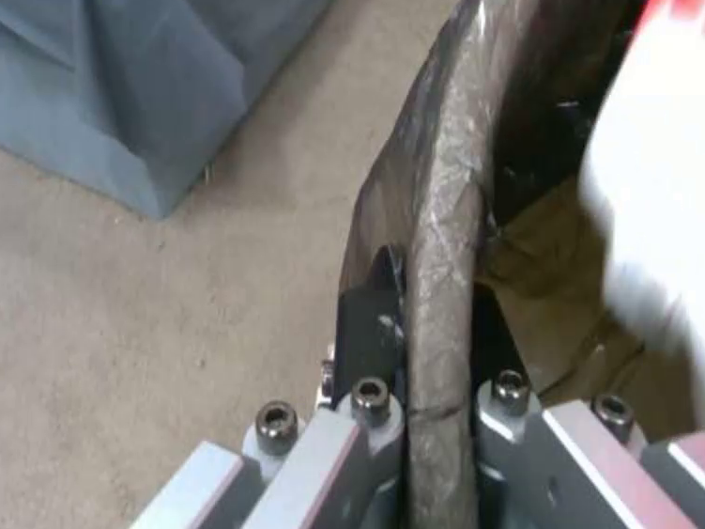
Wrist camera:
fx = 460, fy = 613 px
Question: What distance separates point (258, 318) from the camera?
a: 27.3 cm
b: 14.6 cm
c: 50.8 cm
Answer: c

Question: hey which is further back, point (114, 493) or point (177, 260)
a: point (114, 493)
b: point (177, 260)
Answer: b

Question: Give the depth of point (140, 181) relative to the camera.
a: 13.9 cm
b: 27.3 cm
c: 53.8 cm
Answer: c

